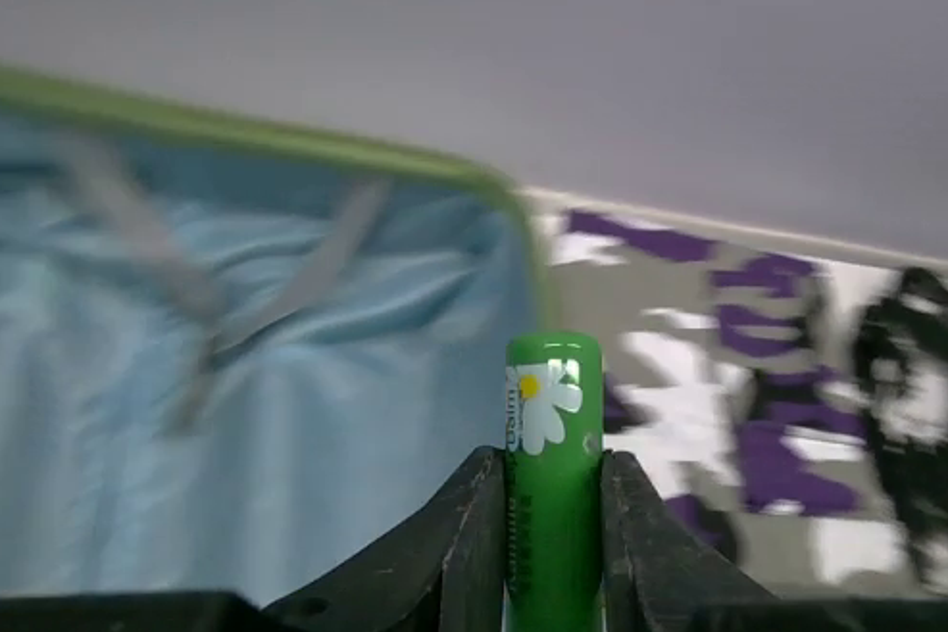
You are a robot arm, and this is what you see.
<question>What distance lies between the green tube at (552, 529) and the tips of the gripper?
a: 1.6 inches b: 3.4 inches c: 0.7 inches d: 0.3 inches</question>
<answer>c: 0.7 inches</answer>
